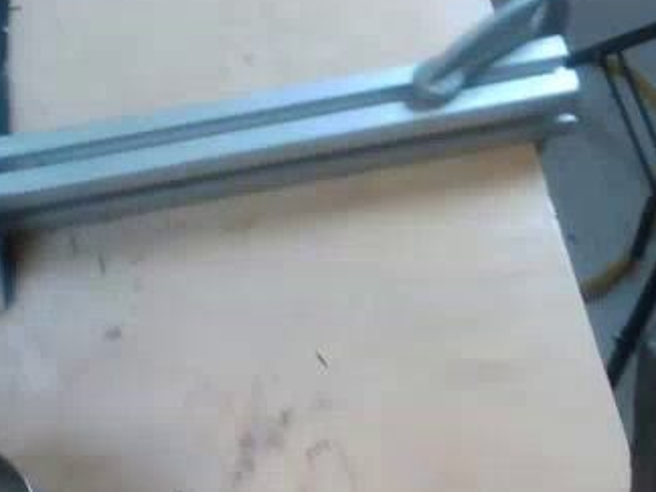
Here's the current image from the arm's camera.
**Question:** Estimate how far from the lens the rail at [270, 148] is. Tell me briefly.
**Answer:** Depth: 492 millimetres.

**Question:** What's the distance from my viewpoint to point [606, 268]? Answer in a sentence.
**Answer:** The depth is 1326 millimetres.

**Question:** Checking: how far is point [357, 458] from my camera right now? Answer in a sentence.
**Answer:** That's 451 millimetres.

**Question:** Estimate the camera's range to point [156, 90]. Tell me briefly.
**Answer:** 549 millimetres, roughly.

